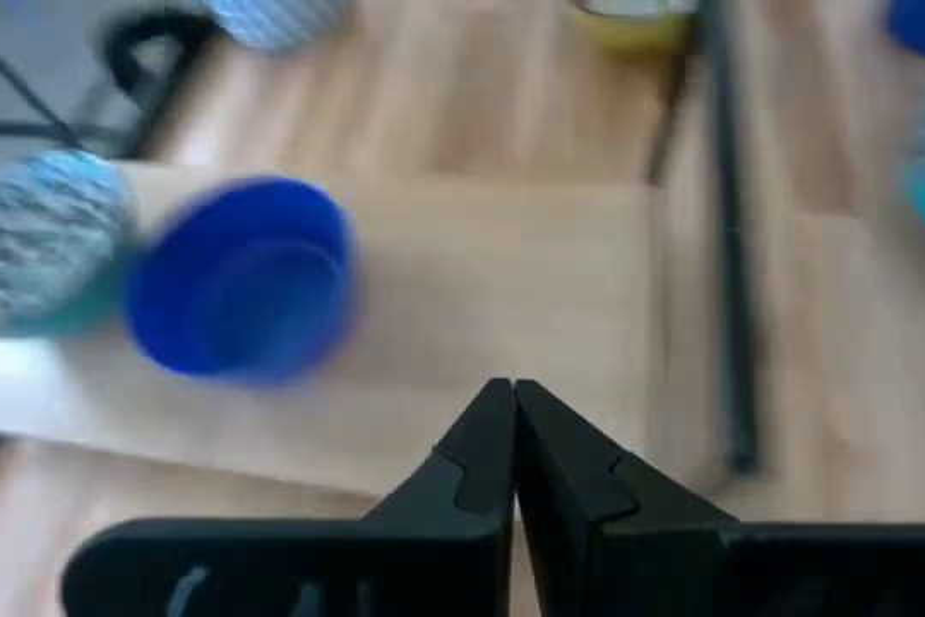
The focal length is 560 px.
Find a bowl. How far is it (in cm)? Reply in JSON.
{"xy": [238, 292], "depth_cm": 32.4}
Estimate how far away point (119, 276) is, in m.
0.305
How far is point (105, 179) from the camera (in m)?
0.319
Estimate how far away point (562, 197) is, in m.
0.355
